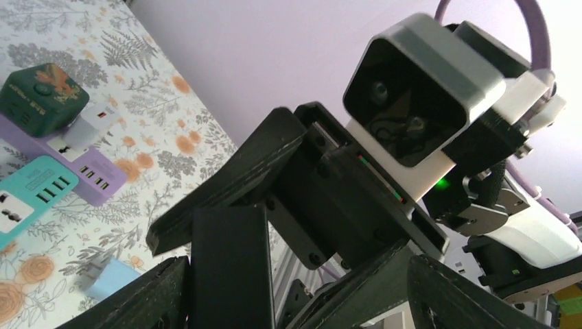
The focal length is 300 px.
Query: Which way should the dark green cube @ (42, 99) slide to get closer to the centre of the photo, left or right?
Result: right
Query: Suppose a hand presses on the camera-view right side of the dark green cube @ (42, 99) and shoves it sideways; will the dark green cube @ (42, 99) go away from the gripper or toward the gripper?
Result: away from the gripper
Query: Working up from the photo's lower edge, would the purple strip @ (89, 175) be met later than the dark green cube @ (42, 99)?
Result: no
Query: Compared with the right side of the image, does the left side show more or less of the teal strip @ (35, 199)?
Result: more
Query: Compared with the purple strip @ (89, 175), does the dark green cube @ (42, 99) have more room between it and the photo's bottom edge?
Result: yes
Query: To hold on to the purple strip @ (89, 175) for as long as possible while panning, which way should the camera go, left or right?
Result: left
